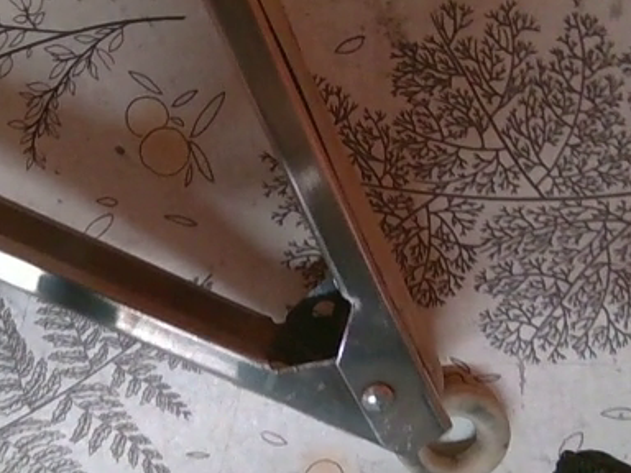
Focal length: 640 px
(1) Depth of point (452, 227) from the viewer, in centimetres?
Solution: I'd say 13.0 cm.
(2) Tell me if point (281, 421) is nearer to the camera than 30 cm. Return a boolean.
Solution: true
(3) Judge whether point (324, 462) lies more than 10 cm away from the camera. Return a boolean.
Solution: true
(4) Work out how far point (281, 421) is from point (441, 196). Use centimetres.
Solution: Roughly 5.9 cm.
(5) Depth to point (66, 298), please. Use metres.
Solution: About 0.107 m.
